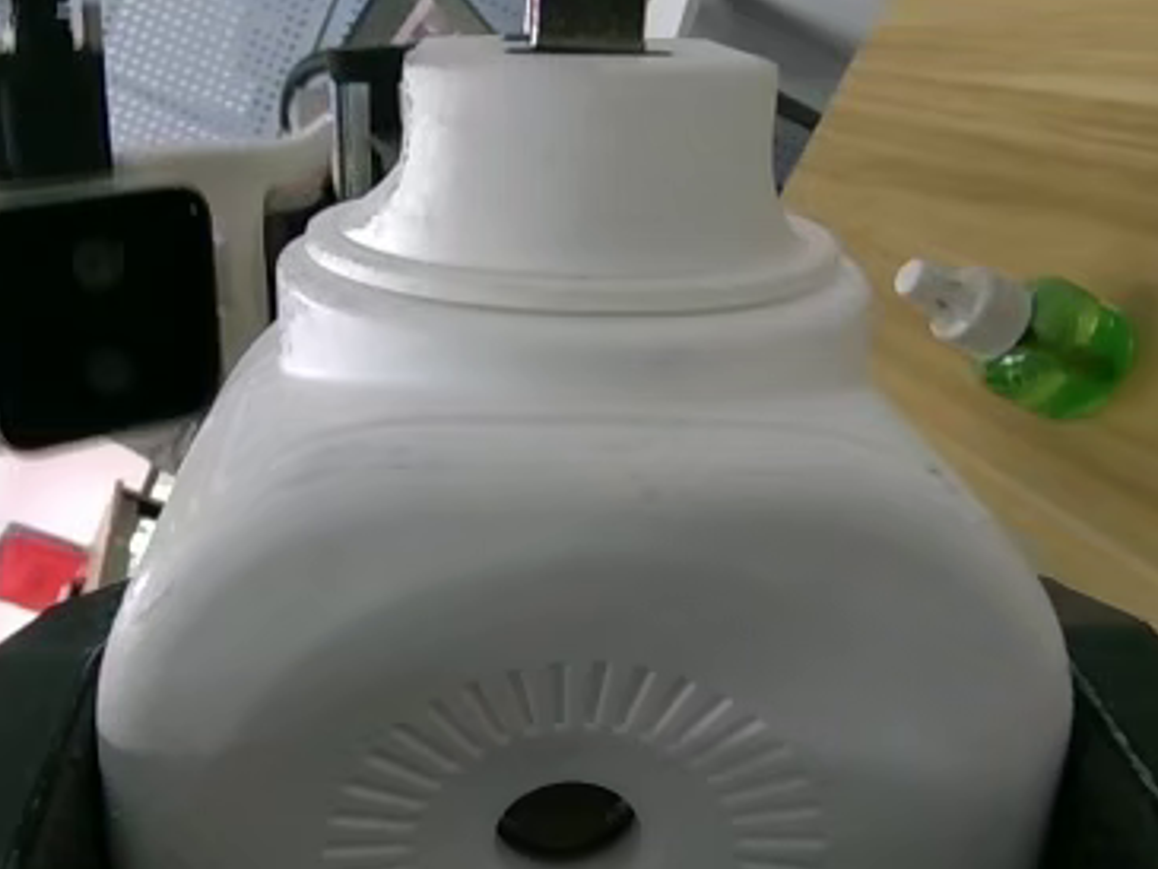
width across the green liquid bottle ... 4 cm.
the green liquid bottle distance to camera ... 40 cm.
